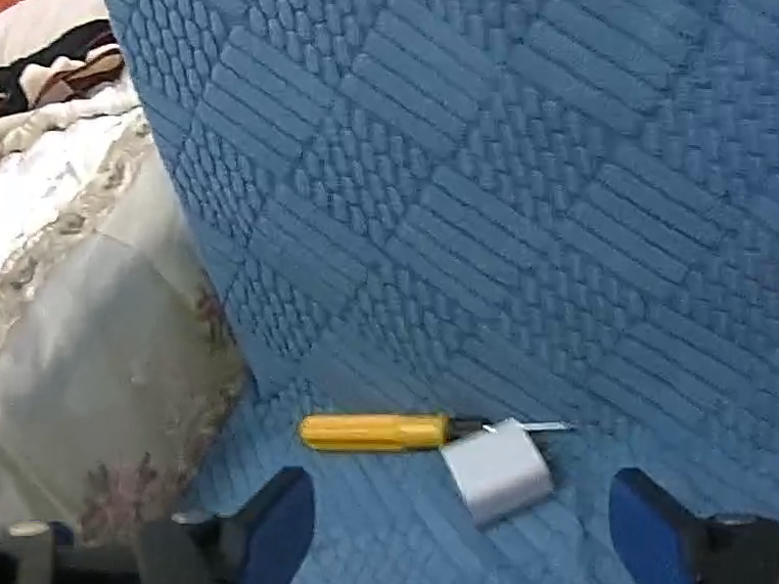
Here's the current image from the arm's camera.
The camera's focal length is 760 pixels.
Swiping on a touchscreen showing this image from the screwdriver at (x=338, y=433) straight over to the white charger block at (x=498, y=469), would the swipe go right or left?
[1] left
[2] right

[2] right

In this photo, which way should my eyes move to go from the white charger block at (x=498, y=469) to the screwdriver at (x=338, y=433), right or left?
[1] right
[2] left

[2] left

